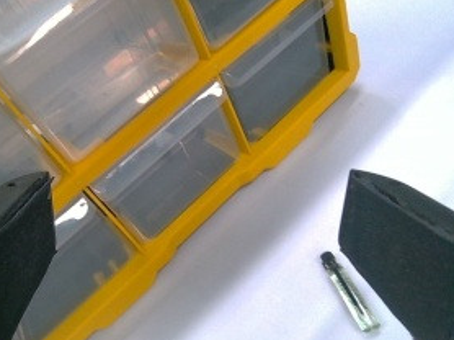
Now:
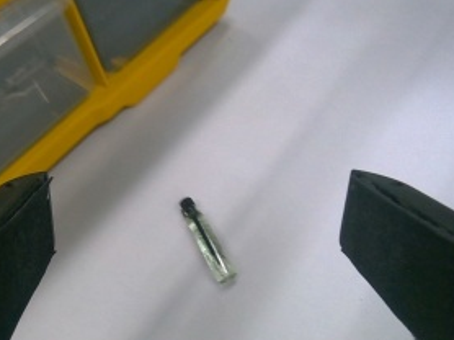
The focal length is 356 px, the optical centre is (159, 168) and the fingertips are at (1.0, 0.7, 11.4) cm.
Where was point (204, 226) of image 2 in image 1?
[345, 278]
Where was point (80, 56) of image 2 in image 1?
[229, 131]
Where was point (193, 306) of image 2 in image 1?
out of view
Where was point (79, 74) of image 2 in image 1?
[228, 145]
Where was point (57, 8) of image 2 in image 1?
[217, 103]
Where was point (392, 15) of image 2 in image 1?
out of view
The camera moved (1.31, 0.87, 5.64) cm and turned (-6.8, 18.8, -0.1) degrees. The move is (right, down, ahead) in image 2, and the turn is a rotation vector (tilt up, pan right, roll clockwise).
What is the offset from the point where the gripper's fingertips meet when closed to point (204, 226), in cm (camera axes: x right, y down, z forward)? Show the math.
Same point in image 1: (345, 278)
Lens distortion: small
Without the rotation = (345, 278) rotated by (6.8, -18.8, 0.1) degrees = (211, 224)
Parallax in x = 211 − 204 = 7 px, too small to triangulate
Depth ≈ 19.8 cm
Right of the camera = (x − centre x) × depth / focal length = (204 − 159) × 19.8 / 356 = 2.5 cm
Down from the camera = (y − centre y) × depth / focal length = (226 − 168) × 19.8 / 356 = 3.2 cm
Offset = (right, down, depth) − fingertips = (2.5, 3.2, 19.8) − (1.0, 0.7, 11.4) = (1.5, 2.5, 8.4) cm
Is that point where the fingertips would close? no
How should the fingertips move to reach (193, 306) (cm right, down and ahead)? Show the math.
Same point in image 1: out of view, so can't triangulate
Depth ≈ 17.6 cm
Right of the camera = (x − centre x) × depth / focal length = (193 − 159) × 17.6 / 356 = 1.7 cm
Down from the camera = (y − centre y) × depth / focal length = (306 − 168) × 17.6 / 356 = 6.8 cm
Offset = (right, down, depth) − fingertips = (1.7, 6.8, 17.6) − (1.0, 0.7, 11.4) = (0.7, 6.1, 6.2) cm
Is that point where the fingertips would close? no
